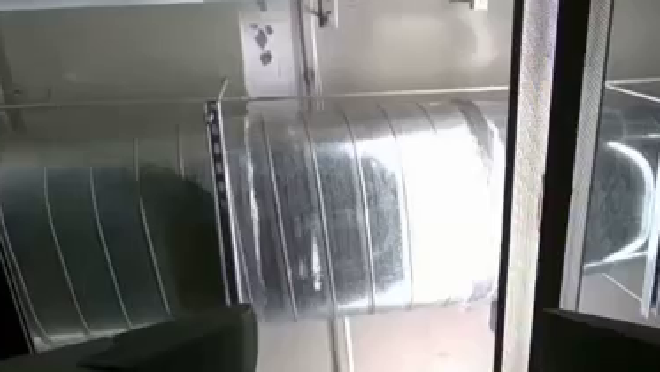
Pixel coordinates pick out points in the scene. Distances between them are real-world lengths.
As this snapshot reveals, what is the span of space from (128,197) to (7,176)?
8.16 inches

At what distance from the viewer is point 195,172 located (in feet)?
3.278

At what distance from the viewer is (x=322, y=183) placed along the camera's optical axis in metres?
0.976

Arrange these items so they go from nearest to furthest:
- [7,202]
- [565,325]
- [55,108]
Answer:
[565,325] → [7,202] → [55,108]

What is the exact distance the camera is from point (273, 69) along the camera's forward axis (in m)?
1.354

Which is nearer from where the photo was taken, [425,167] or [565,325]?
[565,325]

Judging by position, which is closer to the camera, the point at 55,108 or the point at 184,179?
the point at 184,179

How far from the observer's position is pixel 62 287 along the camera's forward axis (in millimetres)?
998

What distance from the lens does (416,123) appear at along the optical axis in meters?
1.015

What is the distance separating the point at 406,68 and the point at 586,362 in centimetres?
131.9

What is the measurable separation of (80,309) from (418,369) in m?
0.913

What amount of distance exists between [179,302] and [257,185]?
0.259 metres

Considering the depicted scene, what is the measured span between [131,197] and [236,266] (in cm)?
21.1

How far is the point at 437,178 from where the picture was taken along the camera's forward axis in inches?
38.70

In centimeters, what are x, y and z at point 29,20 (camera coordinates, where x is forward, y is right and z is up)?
(127.8, -64.6, 35.3)

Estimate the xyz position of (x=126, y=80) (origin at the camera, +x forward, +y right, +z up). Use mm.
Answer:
(1333, -459, 235)

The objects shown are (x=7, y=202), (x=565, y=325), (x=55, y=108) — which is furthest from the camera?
(x=55, y=108)

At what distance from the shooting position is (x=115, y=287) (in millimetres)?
1001

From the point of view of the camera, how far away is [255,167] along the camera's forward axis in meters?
0.973

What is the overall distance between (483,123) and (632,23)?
641 mm

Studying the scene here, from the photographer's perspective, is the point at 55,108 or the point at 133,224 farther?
the point at 55,108

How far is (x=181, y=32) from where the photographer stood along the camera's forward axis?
4.309ft

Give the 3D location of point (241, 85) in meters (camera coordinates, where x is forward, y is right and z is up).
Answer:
(1.354, -0.203, 0.228)
